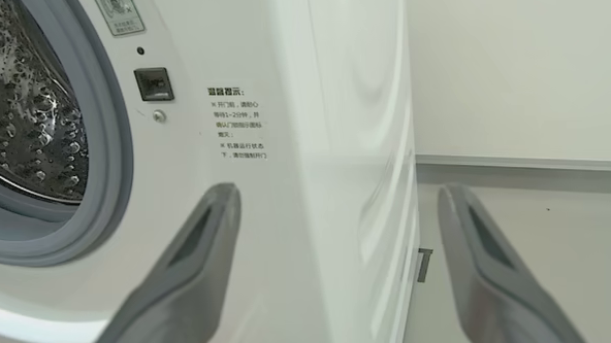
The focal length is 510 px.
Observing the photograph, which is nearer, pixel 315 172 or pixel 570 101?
pixel 315 172

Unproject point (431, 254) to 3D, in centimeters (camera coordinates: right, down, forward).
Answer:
(20.7, 13.8, 83.5)

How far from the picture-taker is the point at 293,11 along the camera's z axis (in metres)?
0.277

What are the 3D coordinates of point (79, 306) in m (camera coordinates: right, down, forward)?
(-0.208, 0.123, 0.458)

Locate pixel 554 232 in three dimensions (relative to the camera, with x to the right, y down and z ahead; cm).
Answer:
(42.3, 10.3, 85.2)

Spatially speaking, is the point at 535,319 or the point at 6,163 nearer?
the point at 535,319

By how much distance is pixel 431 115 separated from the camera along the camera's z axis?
0.921 metres

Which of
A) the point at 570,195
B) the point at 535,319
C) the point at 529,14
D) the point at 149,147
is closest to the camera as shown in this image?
the point at 535,319

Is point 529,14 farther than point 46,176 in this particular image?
Yes

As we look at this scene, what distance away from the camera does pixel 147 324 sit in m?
0.073

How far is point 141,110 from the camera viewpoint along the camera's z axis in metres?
0.332

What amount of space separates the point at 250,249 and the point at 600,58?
715 millimetres

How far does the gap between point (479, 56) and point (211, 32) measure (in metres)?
0.677

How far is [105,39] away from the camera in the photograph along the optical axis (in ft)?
1.029

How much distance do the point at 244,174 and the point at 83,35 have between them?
0.130m

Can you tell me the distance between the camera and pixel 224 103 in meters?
0.288

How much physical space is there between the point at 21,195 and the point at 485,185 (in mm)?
809

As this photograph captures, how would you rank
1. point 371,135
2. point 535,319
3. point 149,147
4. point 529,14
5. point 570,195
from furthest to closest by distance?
1. point 570,195
2. point 529,14
3. point 371,135
4. point 149,147
5. point 535,319

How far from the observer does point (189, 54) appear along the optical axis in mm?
280

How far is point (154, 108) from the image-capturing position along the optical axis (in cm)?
32.8

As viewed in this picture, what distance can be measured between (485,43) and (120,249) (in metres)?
0.674

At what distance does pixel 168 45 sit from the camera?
29.9 centimetres

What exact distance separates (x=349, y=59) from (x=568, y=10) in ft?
1.829
